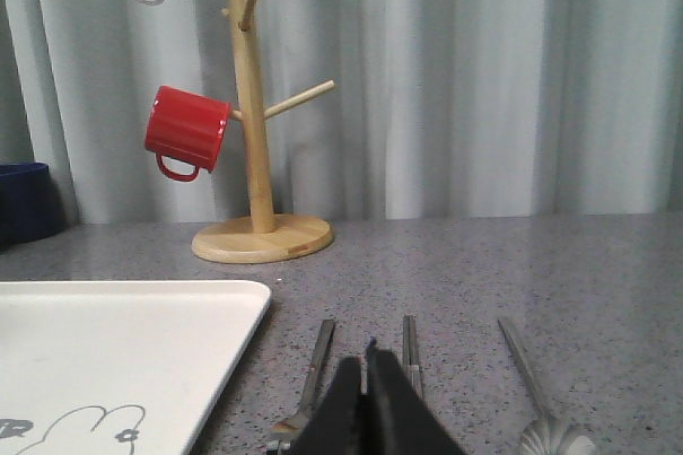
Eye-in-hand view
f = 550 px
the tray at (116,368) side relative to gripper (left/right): Left.
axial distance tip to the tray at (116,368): 21 cm.
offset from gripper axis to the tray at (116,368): Left 16 cm; down 13 cm.
